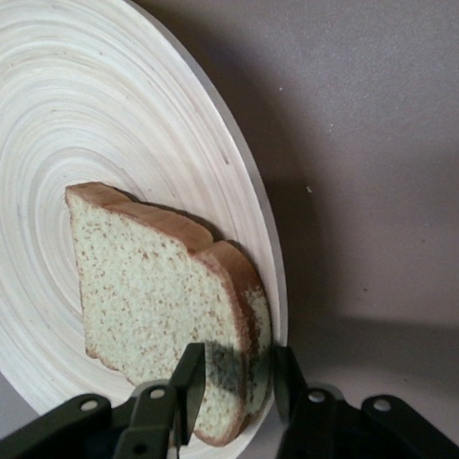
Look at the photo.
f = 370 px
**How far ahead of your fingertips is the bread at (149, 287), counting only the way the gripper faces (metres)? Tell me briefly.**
Around 0.015 m forward.

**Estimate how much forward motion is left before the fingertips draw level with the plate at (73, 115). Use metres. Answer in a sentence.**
I'd say 0.066 m.

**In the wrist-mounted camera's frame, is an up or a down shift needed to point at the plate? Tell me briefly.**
Direction: up.

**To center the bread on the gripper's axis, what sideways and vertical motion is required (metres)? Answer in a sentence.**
That's 0.044 m to the left and 0.032 m up.

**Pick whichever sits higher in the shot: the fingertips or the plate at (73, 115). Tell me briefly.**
In the shot, the plate at (73, 115) appears higher than the fingertips.

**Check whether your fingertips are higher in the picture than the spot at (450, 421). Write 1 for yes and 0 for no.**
1.

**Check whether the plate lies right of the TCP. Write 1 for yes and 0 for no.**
0

